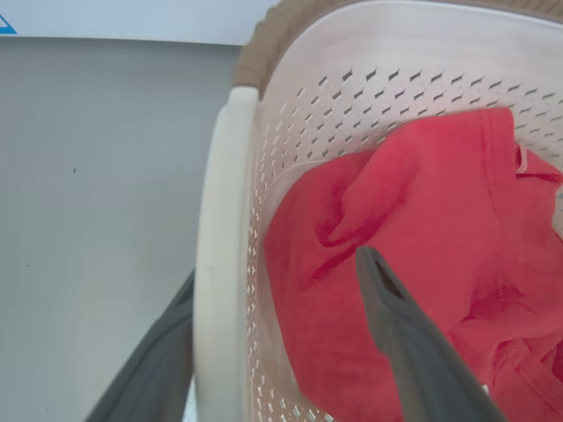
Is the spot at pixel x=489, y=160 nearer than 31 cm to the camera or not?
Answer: yes
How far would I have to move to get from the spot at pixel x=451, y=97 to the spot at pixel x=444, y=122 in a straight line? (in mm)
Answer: around 13 mm
